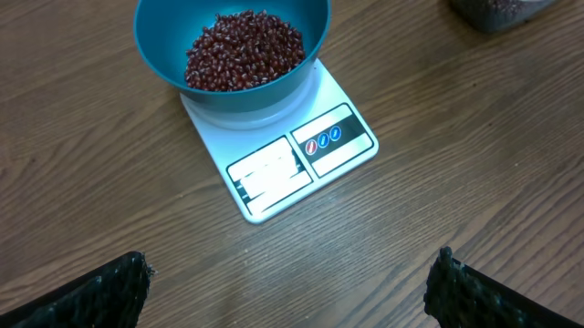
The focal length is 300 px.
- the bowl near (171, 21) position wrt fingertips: left 118 mm / up 72 mm / forward 245 mm
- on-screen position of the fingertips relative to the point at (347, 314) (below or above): above
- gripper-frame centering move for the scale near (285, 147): left 8 mm / down 42 mm
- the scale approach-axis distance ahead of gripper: 201 mm
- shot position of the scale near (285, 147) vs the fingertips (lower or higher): higher
